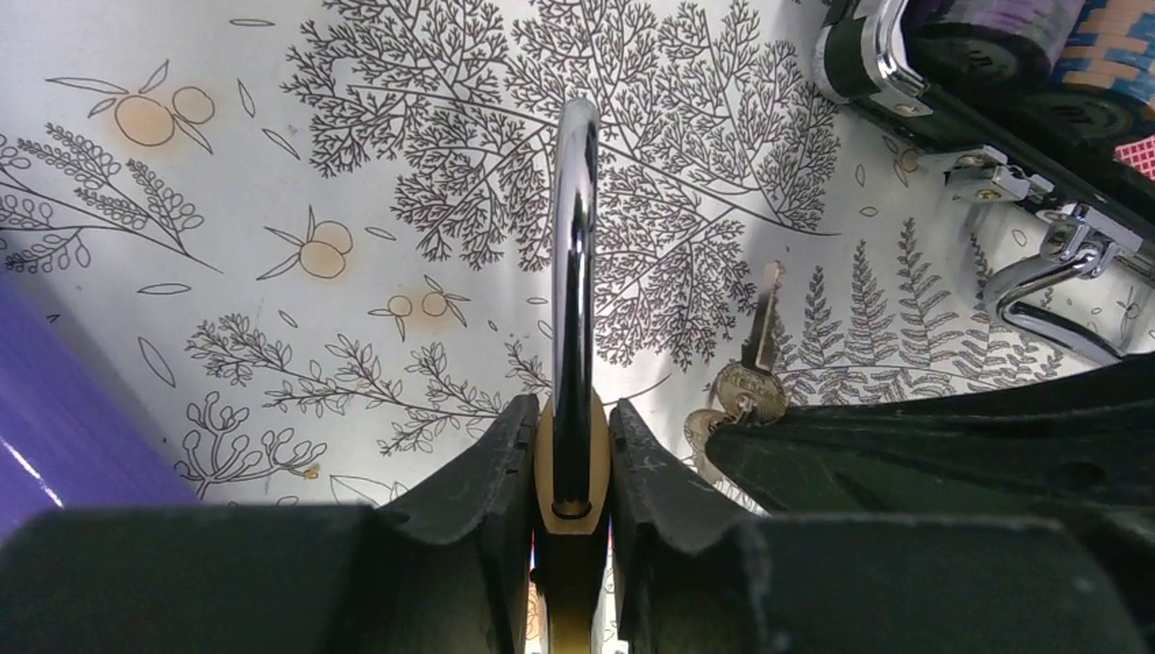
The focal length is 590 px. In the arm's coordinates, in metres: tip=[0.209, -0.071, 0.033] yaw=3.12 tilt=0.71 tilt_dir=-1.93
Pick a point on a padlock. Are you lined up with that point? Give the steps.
Padlock: at (572, 470)
Going straight down, the gripper lands at: (548, 379)
Error right in the image ≈ -0.013 m, ignoring height (the point only appears right of the landing spot because of the viewpoint)
Error up in the image ≈ 0.006 m, ignoring height (the point only appears below the landing spot because of the viewpoint)
Image right, in the arm's axes = (cos(yaw), sin(yaw)) = (cos(3.12), sin(3.12)) = (-1.000, 0.022)
Image up, in the arm's axes = (-sin(yaw), cos(yaw)) = (-0.022, -1.000)
Move = error right × image right + error up × image up = -0.013 × (-1.000, 0.022) + 0.006 × (-0.022, -1.000) = (0.013, -0.006) m
New position = tip + move = (0.209, -0.071) + (0.013, -0.006) = (0.222, -0.077) m
Length of the move = √(0.013² + (-0.006)²) = 0.014 m
Lined up (within 0.02 m)? 0.014 < 0.02, so yes
